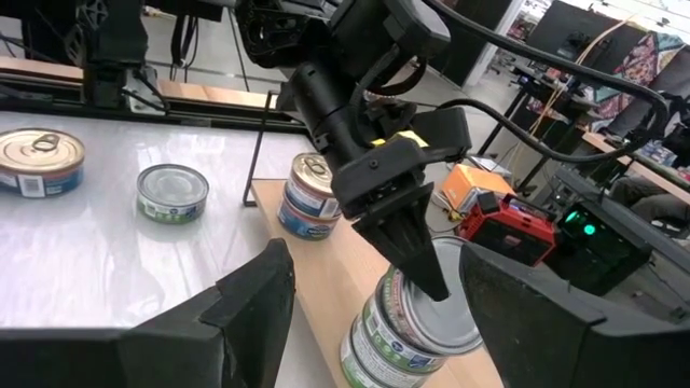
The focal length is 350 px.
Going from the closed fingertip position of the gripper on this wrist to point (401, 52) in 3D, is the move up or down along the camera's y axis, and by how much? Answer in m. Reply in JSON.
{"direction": "up", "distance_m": 0.118}

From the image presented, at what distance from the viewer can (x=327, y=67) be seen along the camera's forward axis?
27.5cm

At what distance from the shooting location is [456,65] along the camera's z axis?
18.602 feet

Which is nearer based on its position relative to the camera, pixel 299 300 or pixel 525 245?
pixel 299 300

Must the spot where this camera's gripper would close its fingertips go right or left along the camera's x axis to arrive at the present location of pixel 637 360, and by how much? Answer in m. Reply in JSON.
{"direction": "right", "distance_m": 0.030}

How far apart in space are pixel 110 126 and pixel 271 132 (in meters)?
0.282

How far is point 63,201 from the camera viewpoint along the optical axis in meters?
0.409

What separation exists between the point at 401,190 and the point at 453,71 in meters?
6.110

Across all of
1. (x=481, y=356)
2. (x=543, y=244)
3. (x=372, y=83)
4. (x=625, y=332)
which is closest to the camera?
(x=625, y=332)

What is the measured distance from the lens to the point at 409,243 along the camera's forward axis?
237mm

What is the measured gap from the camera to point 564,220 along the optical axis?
2.597m

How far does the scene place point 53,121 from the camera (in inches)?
19.87

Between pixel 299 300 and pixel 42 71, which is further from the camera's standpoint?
pixel 42 71

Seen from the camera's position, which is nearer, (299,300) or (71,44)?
(299,300)

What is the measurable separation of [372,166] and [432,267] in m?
0.089

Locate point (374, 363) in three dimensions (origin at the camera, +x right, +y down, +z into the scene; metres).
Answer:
(0.018, 0.142, 0.295)

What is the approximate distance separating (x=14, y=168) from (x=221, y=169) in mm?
250

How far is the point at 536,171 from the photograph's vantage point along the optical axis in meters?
3.184

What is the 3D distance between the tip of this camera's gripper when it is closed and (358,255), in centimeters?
36.8

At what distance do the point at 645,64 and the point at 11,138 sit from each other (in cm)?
378.3

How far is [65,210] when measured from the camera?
400mm

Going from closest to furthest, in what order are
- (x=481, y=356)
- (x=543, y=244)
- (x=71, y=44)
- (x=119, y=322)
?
(x=119, y=322), (x=481, y=356), (x=71, y=44), (x=543, y=244)

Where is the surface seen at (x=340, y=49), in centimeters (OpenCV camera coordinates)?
(-1.0, -11.1, 26.3)

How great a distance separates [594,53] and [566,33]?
0.942ft

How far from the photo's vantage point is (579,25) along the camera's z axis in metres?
2.642

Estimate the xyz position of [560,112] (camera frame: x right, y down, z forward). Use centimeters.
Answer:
(168.0, -68.1, 280.8)

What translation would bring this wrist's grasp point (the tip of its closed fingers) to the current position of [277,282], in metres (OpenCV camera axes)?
(-0.029, 0.002, -0.026)
